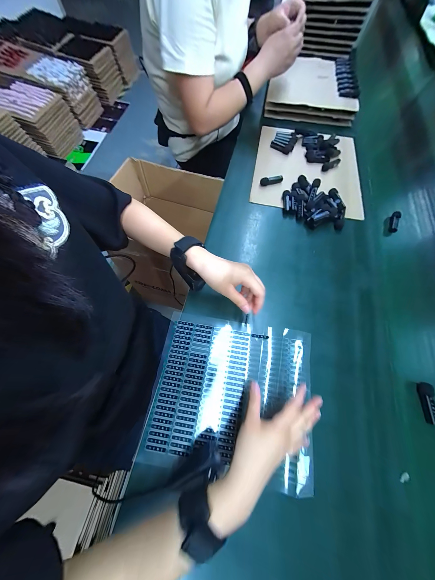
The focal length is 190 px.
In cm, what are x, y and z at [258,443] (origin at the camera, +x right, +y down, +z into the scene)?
(5.0, 18.5, 22.5)

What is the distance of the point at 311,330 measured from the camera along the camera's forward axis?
1.167 feet

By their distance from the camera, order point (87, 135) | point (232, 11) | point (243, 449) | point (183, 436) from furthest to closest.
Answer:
point (87, 135) → point (232, 11) → point (183, 436) → point (243, 449)

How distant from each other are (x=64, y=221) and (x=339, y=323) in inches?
18.19

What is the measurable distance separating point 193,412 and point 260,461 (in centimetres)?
12.8

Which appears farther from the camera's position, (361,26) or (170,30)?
(361,26)

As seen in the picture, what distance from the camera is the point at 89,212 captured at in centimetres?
25.8

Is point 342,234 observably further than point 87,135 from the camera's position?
No

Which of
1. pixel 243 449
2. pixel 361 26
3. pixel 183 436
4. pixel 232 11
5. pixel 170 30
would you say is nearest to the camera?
pixel 243 449

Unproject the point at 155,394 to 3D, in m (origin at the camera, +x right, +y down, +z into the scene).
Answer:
(-0.106, 0.177, 0.316)

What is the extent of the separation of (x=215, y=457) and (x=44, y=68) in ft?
9.70

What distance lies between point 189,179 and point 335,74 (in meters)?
0.65

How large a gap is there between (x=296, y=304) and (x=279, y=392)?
0.17 meters

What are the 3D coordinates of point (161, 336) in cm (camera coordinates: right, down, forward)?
(-14.2, 11.6, 46.6)

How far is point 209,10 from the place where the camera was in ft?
1.39

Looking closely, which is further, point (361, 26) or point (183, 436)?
point (361, 26)

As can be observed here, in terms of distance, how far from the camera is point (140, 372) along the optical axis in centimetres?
35.7

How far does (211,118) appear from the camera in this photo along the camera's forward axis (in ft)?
1.87

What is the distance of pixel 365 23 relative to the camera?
734mm

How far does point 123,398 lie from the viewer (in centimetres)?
32.5

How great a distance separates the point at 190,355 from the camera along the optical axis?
1.121 ft

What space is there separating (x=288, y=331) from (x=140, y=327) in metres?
0.30

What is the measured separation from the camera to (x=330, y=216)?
0.45 metres
